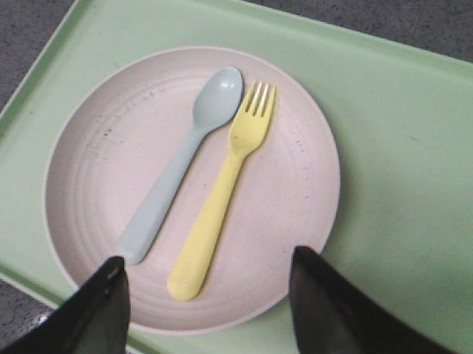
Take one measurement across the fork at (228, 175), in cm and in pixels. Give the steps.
Physical span ≈ 16.4 cm
Edges: (178, 299), (267, 83)
Span in the image = √((267 − 178)² + (299 − 83)²) = 234 px
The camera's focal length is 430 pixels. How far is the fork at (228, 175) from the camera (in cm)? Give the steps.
Depth = focal length × physical span ÷ span in the image = 430 × 16.4 ÷ 234 = 30.1 cm
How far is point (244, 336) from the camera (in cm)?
27.3
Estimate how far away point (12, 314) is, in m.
0.300
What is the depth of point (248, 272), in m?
0.287
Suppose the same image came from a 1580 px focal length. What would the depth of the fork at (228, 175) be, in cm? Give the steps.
Depth = focal length × physical span ÷ span in the image = 1580 × 16.4 ÷ 234 = 110.7 cm
